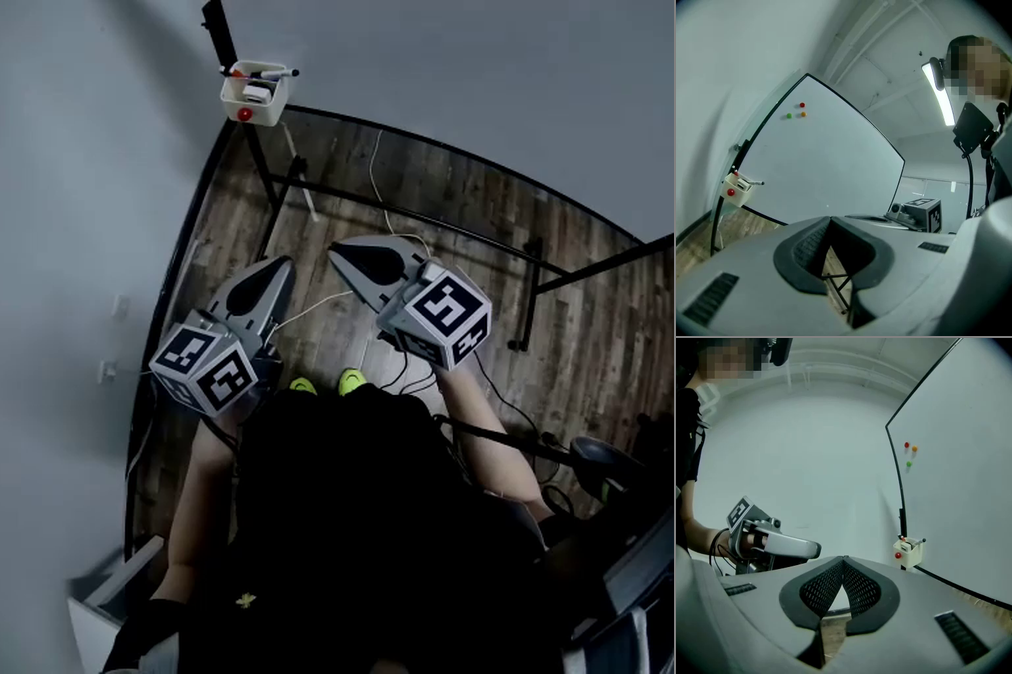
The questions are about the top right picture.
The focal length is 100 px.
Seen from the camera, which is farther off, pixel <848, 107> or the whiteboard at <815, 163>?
Pixel <848, 107> sits farther back.
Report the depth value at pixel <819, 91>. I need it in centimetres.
Approximately 52.6 centimetres.
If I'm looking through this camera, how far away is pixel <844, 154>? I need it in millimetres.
The depth is 624 millimetres.
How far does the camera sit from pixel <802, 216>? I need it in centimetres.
Depth: 49.7 centimetres.
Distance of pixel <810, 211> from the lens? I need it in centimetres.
It's about 51.8 centimetres away.
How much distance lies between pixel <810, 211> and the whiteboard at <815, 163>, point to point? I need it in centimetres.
It's about 27.9 centimetres.
